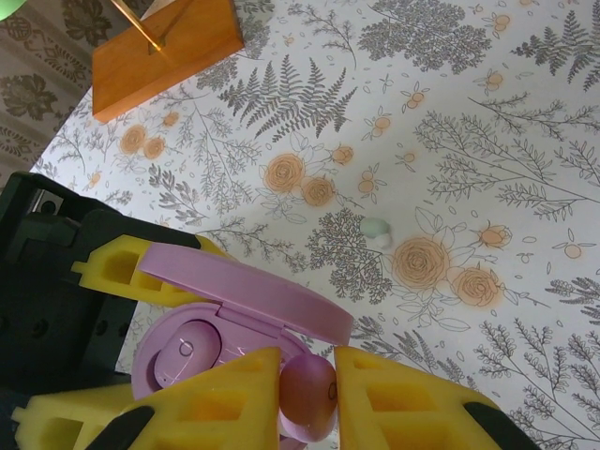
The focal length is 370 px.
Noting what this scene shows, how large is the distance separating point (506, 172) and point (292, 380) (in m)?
0.251

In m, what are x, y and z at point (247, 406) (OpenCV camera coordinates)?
(-0.010, 0.032, 0.064)

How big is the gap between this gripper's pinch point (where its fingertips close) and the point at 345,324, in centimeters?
1.5

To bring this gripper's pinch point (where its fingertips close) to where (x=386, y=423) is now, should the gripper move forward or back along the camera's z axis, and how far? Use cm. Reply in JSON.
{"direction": "back", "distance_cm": 3.5}

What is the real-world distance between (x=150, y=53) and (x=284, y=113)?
21.7cm

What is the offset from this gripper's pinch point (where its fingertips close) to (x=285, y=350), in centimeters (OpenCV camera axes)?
(-0.6, 0.2, 1.6)

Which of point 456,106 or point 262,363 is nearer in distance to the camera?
point 262,363

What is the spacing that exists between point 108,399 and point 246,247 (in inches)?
8.67

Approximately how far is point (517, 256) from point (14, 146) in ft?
2.181

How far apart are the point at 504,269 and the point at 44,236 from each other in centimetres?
26.3

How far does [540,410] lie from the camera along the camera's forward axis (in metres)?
0.221

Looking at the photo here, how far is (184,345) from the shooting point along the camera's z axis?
0.349ft

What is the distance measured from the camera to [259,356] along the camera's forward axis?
8.4 centimetres

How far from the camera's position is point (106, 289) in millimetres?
116

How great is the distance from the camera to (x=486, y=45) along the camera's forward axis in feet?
1.019

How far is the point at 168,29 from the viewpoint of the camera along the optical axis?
1.495 feet

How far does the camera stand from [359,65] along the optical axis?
352mm

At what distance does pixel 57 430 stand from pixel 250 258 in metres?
0.226

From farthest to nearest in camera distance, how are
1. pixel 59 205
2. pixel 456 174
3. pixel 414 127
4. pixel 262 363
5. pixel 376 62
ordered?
pixel 376 62 → pixel 414 127 → pixel 456 174 → pixel 59 205 → pixel 262 363

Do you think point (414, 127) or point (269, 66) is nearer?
point (414, 127)

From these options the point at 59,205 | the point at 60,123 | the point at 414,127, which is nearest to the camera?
the point at 59,205

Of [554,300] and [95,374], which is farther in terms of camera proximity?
[554,300]

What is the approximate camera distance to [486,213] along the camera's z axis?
0.880ft

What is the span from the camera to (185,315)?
0.370ft

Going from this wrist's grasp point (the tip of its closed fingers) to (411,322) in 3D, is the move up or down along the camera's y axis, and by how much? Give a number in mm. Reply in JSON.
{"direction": "down", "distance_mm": 35}

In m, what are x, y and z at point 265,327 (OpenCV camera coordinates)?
(-0.011, 0.031, 0.111)

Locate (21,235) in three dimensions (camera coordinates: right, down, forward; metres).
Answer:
(-0.093, 0.004, 0.119)
